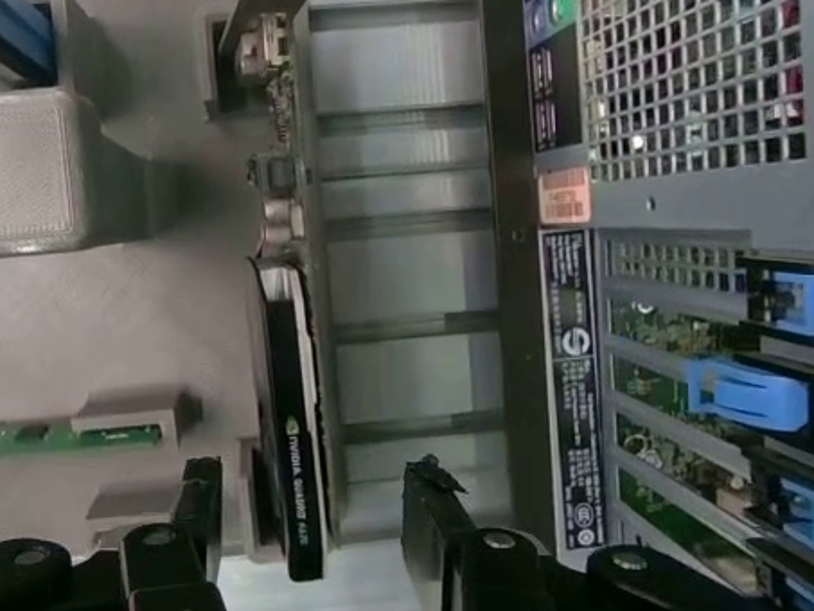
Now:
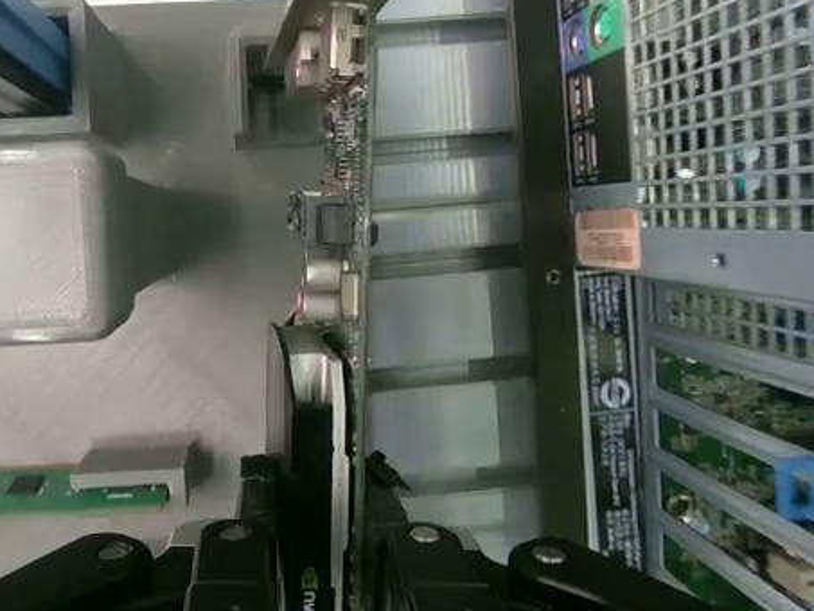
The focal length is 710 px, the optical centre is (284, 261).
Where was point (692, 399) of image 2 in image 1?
[645, 344]
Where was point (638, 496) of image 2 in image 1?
[598, 437]
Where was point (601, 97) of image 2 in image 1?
[558, 69]
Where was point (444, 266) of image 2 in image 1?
[421, 228]
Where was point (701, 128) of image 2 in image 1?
[636, 88]
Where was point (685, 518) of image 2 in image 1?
[641, 455]
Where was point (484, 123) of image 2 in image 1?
[457, 96]
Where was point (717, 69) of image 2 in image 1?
[646, 36]
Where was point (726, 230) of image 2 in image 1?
[657, 177]
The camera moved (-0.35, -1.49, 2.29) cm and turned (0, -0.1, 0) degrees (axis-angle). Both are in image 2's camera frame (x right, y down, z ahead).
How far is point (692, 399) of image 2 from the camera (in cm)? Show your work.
Same point in image 1: (645, 344)
Lens distortion: small
Without the rotation = (645, 344) rotated by (0, 0.1, 0) degrees = (647, 344)
Shift in y = 344 − 399 = -55 px
Pixels from centre = 344 − 261 = 83 px
Depth = (focal length × move down − pixels from centre × move ahead) ÷ shift = (710 × (-1.49) − 83 × 2.29) ÷ (-55) = (-1057.9 − 190.07) ÷ (-55) = -1247.97 ÷ (-55) = 22.7 cm
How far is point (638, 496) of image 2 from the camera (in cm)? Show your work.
Same point in image 1: (598, 437)
Lens distortion: small
Without the rotation = (598, 437) rotated by (0, 0.1, 0) degrees = (599, 437)
Shift in y = 437 − 496 = -59 px
Pixels from centre = 437 − 261 = 176 px
Depth = (focal length × move down − pixels from centre × move ahead) ÷ shift = (710 × (-1.49) − 176 × 2.29) ÷ (-59) = (-1057.9 − 403.04) ÷ (-59) = -1460.94 ÷ (-59) = 24.8 cm
